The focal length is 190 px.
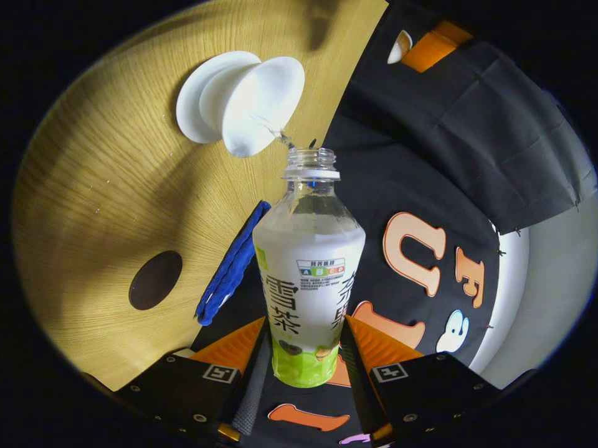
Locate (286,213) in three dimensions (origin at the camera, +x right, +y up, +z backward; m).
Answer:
(-0.006, 0.006, -0.089)

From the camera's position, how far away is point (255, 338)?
0.308 ft

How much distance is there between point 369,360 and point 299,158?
0.126m

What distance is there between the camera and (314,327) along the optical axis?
0.093 meters

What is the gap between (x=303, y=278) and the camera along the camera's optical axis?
0.274 feet

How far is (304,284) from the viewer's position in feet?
0.277

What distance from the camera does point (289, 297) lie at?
89mm

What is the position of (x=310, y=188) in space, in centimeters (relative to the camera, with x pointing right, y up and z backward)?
(0.6, 2.0, -9.2)

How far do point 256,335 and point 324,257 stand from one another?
0.077 metres

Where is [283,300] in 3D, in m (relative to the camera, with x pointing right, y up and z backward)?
(-0.008, -0.045, -0.091)

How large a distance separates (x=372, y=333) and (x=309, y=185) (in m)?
0.110

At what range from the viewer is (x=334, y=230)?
83 mm

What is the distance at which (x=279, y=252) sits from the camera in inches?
3.24

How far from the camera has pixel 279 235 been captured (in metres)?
0.082

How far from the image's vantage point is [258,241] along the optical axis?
0.090m

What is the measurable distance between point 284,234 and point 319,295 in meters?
0.039
